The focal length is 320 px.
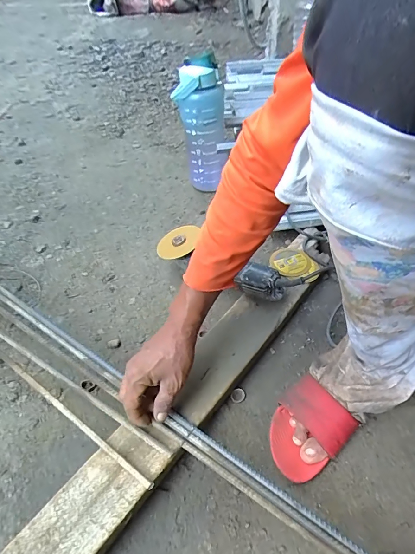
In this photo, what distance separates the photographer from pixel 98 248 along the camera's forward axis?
850 mm

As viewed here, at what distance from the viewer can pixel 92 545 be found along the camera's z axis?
0.360 m

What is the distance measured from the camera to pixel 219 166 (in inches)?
36.76

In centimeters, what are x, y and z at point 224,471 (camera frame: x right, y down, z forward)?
(2.2, 25.5, 39.0)

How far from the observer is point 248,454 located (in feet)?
1.486

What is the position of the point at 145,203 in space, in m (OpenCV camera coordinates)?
(-0.163, -0.191, 0.973)

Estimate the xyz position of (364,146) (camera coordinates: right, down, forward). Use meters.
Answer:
(0.079, -0.063, 0.165)

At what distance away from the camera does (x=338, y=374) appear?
469 millimetres

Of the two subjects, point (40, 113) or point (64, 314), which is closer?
point (64, 314)

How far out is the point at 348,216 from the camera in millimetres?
197

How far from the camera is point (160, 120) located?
1.399m

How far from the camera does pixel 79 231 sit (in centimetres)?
92.3

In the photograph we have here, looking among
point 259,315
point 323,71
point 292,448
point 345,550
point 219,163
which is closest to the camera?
point 323,71

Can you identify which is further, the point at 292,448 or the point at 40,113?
the point at 40,113

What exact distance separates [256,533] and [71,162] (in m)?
1.223

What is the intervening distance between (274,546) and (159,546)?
0.153 metres

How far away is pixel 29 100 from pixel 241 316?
1.588 metres

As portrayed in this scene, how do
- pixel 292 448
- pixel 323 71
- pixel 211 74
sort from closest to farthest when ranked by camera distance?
pixel 323 71 → pixel 292 448 → pixel 211 74

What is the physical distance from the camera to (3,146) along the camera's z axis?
1355 mm

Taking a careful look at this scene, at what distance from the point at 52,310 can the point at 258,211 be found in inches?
21.20

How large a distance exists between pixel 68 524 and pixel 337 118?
1.637 feet

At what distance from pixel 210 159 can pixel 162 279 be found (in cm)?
38.3

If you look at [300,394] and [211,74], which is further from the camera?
[211,74]
